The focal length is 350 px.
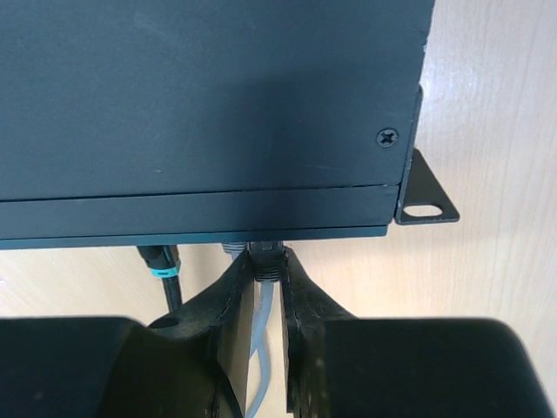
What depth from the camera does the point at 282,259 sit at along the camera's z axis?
5.01 inches

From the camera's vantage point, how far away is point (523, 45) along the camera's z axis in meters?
0.120

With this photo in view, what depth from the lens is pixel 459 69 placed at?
124 millimetres

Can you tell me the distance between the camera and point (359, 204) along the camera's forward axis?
0.104m

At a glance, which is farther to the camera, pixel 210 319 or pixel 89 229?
pixel 89 229

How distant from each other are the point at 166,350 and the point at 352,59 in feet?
0.232

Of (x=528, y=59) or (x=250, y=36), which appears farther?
(x=528, y=59)

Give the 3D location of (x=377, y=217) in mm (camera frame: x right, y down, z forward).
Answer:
(30, 2, 107)

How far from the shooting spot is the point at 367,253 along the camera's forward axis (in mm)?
181

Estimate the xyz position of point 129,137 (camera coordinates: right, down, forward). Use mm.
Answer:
(-40, -20, 90)

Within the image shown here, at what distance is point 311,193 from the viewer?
101 mm

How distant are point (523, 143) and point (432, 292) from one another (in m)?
0.097

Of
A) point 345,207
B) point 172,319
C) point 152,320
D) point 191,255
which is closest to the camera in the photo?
point 172,319

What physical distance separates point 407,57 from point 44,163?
0.324 feet

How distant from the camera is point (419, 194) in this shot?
4.59 inches

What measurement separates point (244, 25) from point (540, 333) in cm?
27.2

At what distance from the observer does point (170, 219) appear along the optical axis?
10.7 cm

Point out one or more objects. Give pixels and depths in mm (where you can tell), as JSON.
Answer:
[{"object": "mounting bracket", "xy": [426, 196], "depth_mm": 116}, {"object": "grey plug", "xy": [267, 254], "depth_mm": 134}, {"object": "teal ring", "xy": [164, 272]}]
